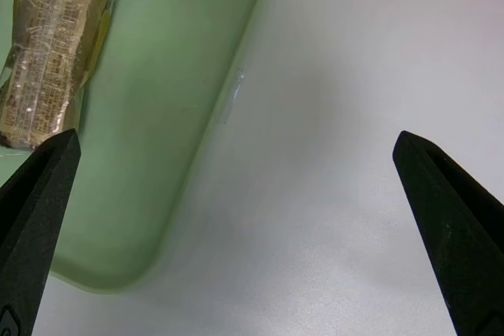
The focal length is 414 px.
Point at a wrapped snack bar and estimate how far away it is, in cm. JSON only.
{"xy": [50, 51], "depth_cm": 20.3}
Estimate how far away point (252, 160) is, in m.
0.220
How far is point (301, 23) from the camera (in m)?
0.217
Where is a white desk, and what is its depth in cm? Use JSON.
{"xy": [392, 59], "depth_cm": 21.1}
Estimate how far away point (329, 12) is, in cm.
21.5
